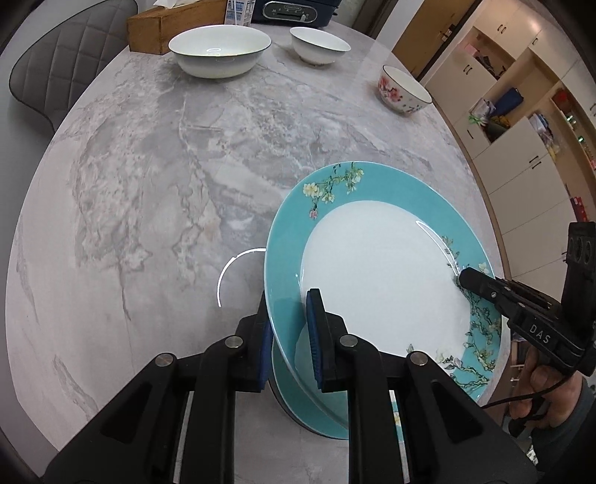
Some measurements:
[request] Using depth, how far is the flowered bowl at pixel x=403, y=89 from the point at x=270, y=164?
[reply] 28.1 cm
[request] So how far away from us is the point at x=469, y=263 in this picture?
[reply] 16.8 cm
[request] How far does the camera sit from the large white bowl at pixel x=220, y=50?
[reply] 29.3 cm
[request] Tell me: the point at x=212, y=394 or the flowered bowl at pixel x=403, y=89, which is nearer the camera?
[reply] the point at x=212, y=394
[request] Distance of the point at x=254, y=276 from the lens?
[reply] 19.6 cm
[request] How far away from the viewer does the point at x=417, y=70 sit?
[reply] 221.6 cm
